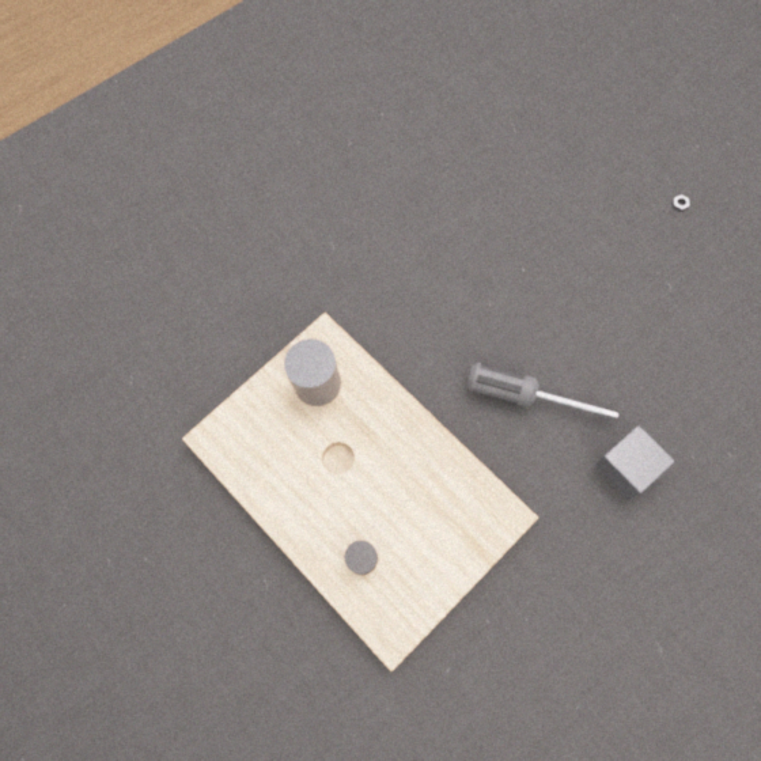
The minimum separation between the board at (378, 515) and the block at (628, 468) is 2.0 in.
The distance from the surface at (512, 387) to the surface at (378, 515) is 4.5 in.
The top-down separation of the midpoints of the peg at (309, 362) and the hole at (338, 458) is 2.0 in.
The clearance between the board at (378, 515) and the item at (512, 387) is 1.2 in.
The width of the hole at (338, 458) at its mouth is 0.8 in.
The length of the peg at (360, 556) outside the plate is 0.5 in.
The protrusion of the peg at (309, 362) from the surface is 1.6 in.
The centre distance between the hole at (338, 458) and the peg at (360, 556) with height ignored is 2.5 in.
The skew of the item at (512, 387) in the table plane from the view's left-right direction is 17 deg.
